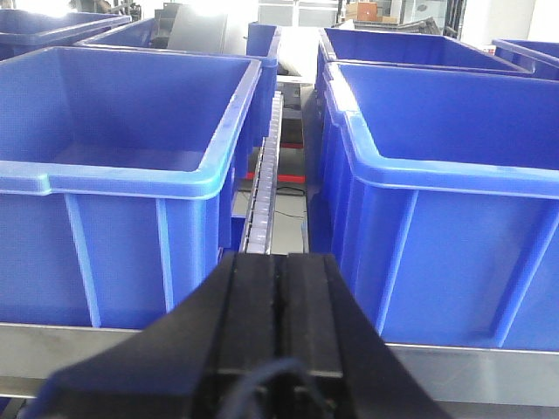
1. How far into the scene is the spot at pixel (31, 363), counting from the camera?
0.390 metres, roughly.
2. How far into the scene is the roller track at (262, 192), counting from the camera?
0.610 metres, roughly.
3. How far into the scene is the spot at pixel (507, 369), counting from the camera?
0.384 metres, roughly.
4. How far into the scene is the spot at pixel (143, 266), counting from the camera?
0.333 metres, roughly.
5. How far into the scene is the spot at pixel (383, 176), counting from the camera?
0.292 metres, roughly.
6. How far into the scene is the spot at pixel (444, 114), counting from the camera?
0.652 metres, roughly.
